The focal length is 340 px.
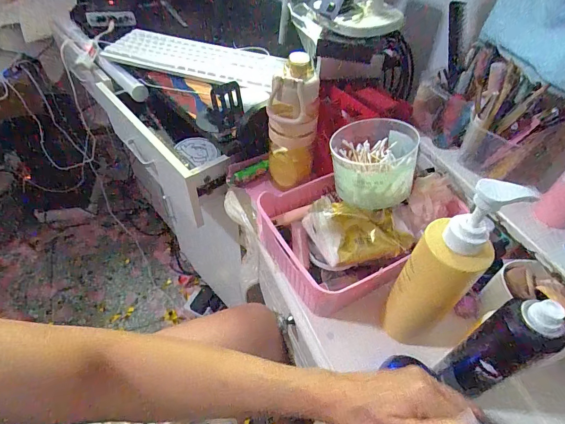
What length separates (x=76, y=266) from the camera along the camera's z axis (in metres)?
1.338

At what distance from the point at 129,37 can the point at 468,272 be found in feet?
2.878

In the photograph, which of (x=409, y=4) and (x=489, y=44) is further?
(x=409, y=4)

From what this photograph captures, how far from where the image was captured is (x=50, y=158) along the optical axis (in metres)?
1.219

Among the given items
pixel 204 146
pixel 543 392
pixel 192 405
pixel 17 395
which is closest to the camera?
pixel 17 395

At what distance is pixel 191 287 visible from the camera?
1285 mm

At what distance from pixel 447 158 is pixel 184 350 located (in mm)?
480

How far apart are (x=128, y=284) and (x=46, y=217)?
478mm

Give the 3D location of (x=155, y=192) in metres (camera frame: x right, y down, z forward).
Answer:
(-0.531, -0.080, 1.418)

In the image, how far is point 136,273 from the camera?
1.327 meters

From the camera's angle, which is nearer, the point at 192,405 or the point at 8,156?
the point at 192,405

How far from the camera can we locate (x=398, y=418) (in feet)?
0.869

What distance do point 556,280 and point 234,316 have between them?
0.463 meters

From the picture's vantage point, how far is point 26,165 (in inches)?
51.76

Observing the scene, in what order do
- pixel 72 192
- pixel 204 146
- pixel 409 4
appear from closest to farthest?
pixel 204 146 < pixel 409 4 < pixel 72 192

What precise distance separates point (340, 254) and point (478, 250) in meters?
0.154

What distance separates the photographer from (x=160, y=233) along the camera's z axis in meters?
1.449

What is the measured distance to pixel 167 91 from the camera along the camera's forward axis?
0.709 meters

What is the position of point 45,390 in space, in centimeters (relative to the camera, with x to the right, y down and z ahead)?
(-17.8, 13.4, 25.4)

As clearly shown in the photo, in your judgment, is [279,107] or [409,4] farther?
[409,4]

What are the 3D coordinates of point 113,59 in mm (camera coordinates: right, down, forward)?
(-378, -341, 760)

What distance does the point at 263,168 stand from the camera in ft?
2.014

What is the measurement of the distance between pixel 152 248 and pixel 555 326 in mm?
1384
